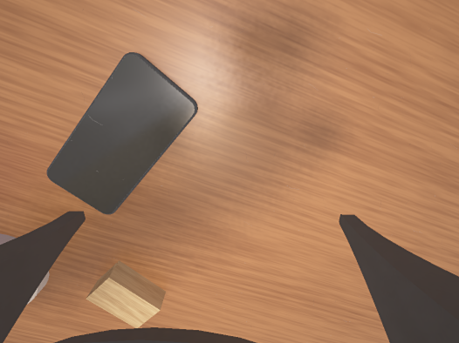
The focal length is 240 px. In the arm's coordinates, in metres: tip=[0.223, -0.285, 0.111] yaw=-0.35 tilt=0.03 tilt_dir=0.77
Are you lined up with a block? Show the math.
Block: at (127, 295)
Going straight down, the gripper lands at: (225, 135)
Gap right in the image ≈ -0.105 m
Gap up in the image ≈ -0.171 m
Image right, in the arm's axes = (cos(yaw), sin(yaw)) = (cos(-0.35), sin(-0.35)) = (0.939, -0.343)
Image up, in the arm's axes = (-sin(yaw), cos(yaw)) = (0.343, 0.939)
Move = gap right × image right + gap up × image up = -0.105 × (0.939, -0.343) + (-0.171) × (0.343, 0.939) = (-0.157, -0.125) m
Goal = tip + move = (0.223, -0.285) + (-0.157, -0.125) = (0.066, -0.410) m
Distance to move = √((-0.157)² + (-0.125)²) = 0.201 m
Lined up (within 0.02 m)? 0.201 ≥ 0.02, so no
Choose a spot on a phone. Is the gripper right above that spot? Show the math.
Phone: at (122, 134)
Going straight down, the gripper lands at: (225, 135)
Gap right in the image ≈ -0.090 m
Gap up in the image ≈ 0.002 m
Image right, in the arm's axes = (cos(yaw), sin(yaw)) = (cos(-0.35), sin(-0.35)) = (0.939, -0.343)
Image up, in the arm's axes = (-sin(yaw), cos(yaw)) = (0.343, 0.939)
Move = gap right × image right + gap up × image up = -0.090 × (0.939, -0.343) + 0.002 × (0.343, 0.939) = (-0.084, 0.033) m
Goal = tip + move = (0.223, -0.285) + (-0.084, 0.033) = (0.139, -0.252) m
Distance to move = √((-0.084)² + 0.033²) = 0.090 m
Lined up (within 0.02 m)? 0.090 ≥ 0.02, so no
